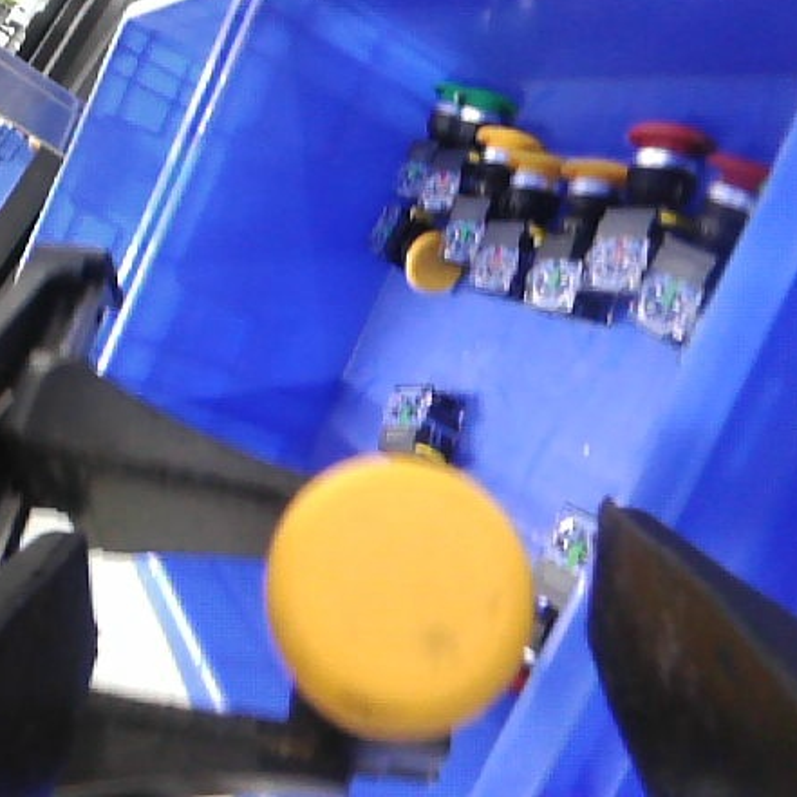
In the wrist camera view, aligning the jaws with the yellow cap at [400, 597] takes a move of 0.3 inches right and 0.3 inches down.
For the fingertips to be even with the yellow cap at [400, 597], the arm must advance 0.3 inches.
